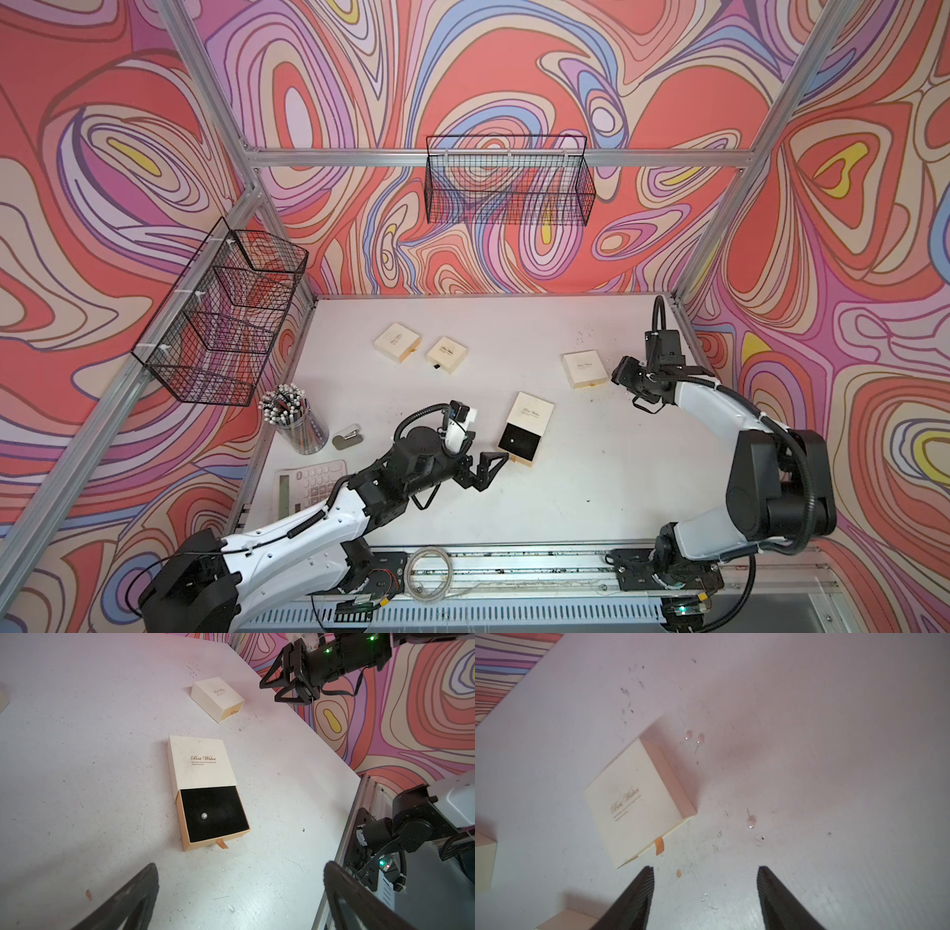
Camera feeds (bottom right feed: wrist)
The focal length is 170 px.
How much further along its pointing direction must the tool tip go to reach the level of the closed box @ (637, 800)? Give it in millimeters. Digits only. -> 80
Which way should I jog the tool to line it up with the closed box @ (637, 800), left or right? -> left
